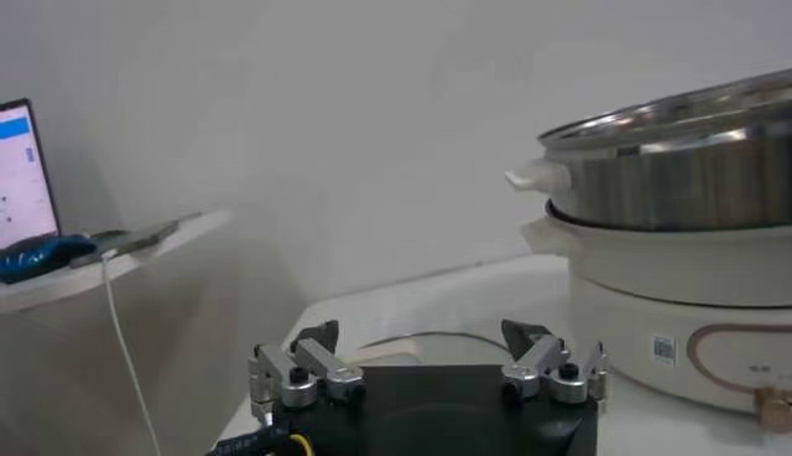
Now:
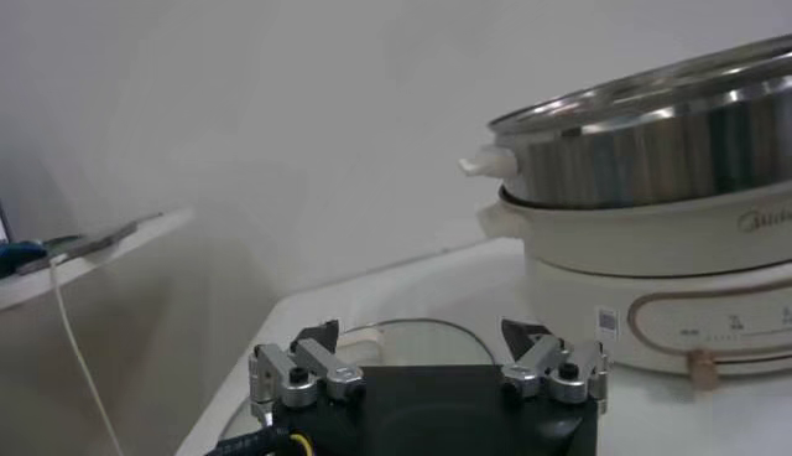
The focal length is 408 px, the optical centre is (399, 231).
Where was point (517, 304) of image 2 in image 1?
[557, 323]
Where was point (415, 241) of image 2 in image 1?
[448, 251]
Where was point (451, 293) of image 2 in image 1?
[486, 307]
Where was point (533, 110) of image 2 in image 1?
[583, 125]
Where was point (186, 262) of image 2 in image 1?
[221, 261]
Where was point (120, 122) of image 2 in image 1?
[167, 122]
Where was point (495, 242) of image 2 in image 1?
[535, 258]
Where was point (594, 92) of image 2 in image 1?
[650, 107]
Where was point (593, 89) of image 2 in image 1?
[649, 105]
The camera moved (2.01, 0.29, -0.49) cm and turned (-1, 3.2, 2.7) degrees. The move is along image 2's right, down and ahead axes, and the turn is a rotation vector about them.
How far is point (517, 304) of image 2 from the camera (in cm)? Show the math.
In image 1: (557, 323)
Lens distortion: small
Corrected for the turn = (557, 323) rotated by (1, -3.2, -2.7) degrees = (535, 307)
Parallax in x = 535 - 517 = 18 px
Pixels from centre = 535 - 399 = 136 px
Depth = (focal length · move right - pixels from centre · move ahead) / parallax = (408 · 2.01 - 136 · (-0.49)) / 18 = (820.08 - (-66.64)) / 18 = 886.72 / 18 = 49.3 cm
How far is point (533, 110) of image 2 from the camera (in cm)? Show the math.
In image 1: (583, 125)
Lens distortion: small
Corrected for the turn = (583, 125) rotated by (1, -3.2, -2.7) degrees = (552, 112)
Parallax in x = 552 - 533 = 19 px
Pixels from centre = 552 - 399 = 153 px
Depth = (focal length · move right - pixels from centre · move ahead) / parallax = (408 · 2.01 - 153 · (-0.49)) / 19 = (820.08 - (-74.97)) / 19 = 895.05 / 19 = 47.1 cm
